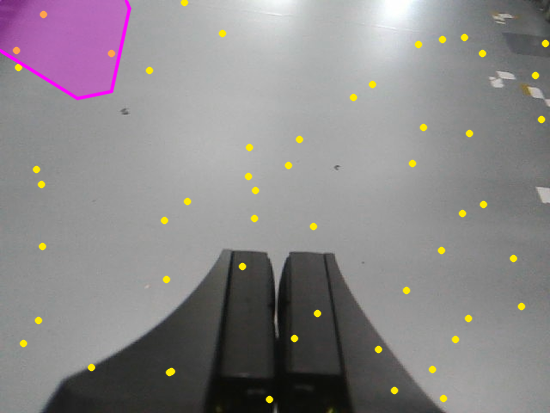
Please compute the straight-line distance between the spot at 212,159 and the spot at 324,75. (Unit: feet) ~2 feet
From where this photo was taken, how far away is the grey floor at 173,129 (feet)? ~5 feet
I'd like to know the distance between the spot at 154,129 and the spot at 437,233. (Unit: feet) ~3 feet
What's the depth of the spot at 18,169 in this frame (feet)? ~4 feet
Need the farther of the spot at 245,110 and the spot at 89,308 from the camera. The spot at 245,110
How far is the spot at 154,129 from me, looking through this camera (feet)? ~5 feet
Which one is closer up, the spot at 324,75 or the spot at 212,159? The spot at 212,159
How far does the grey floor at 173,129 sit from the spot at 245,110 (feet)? ~1 foot
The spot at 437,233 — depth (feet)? ~4 feet
